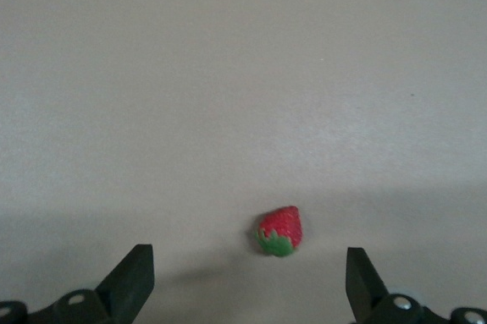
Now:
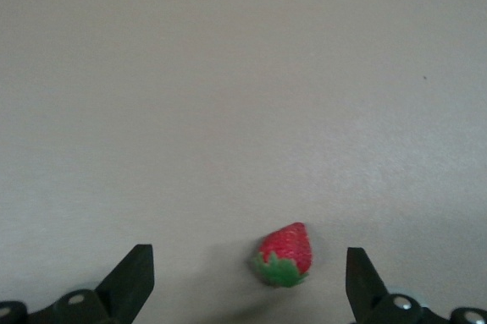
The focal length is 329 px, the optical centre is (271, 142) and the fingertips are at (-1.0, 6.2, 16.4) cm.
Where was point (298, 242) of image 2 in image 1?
[293, 223]
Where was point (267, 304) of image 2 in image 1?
[264, 271]
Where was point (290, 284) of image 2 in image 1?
[285, 255]
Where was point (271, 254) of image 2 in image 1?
[270, 231]
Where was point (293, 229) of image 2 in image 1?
[289, 212]
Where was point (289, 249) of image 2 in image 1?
[286, 229]
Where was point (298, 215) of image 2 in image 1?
[293, 197]
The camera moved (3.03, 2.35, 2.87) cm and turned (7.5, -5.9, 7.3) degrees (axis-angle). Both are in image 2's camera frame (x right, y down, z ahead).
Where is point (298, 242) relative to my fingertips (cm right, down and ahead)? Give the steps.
Match in image 1: (293, 223)
Lens distortion: small
Without the rotation = (293, 223) rotated by (-7.5, 5.9, -7.3) degrees = (343, 266)
Parallax in x = 343 - 298 = 45 px
Pixels from centre = 343 - 271 = 72 px
Depth = (focal length × move right - pixels from centre × move ahead) / parallax = (329 × 3.03 - 72 × 2.87) / 45 = (996.87 - 206.64) / 45 = 790.23 / 45 = 17.6 cm
Right of the camera = (x - centre x) × depth / focal length = (298 - 271) × 17.6 / 329 = 1.4 cm
Down from the camera = (y - centre y) × depth / focal length = (242 - 142) × 17.6 / 329 = 5.3 cm
From the fingertips = (right, down, depth) - fingertips = (1.4, 5.3, 17.6) - (-1.0, 6.2, 16.4) = (2.4, -0.9, 1.2) cm
Between the fingers? maybe
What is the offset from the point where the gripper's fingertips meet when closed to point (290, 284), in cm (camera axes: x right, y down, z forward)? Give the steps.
Match in image 1: (285, 255)
Lens distortion: small
Without the rotation = (285, 255) rotated by (-7.5, 5.9, -7.3) degrees = (339, 302)
Parallax in x = 339 - 290 = 49 px
Pixels from centre = 339 - 271 = 68 px
Depth = (focal length × move right - pixels from centre × move ahead) / parallax = (329 × 3.03 - 68 × 2.87) / 49 = (996.87 - 195.16) / 49 = 801.71 / 49 = 16.4 cm
Right of the camera = (x - centre x) × depth / focal length = (290 - 271) × 16.4 / 329 = 0.9 cm
Down from the camera = (y - centre y) × depth / focal length = (284 - 142) × 16.4 / 329 = 7.1 cm
From the fingertips = (right, down, depth) - fingertips = (0.9, 7.1, 16.4) - (-1.0, 6.2, 16.4) = (1.9, 0.9, 0.0) cm
Between the fingers? maybe
